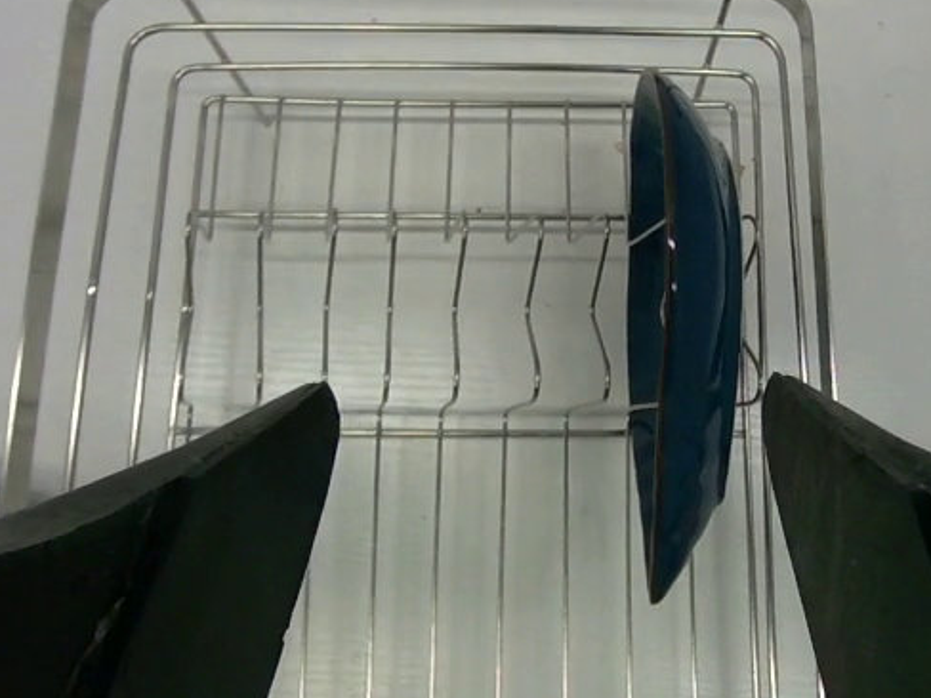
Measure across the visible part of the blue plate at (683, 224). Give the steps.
True size ≈ 17.5 cm
Opposite edges: (684, 94), (684, 565)
Apparent size = 565 − 94 = 471 px
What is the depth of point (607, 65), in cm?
38.4
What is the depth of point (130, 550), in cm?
8.0
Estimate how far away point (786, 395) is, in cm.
13.4
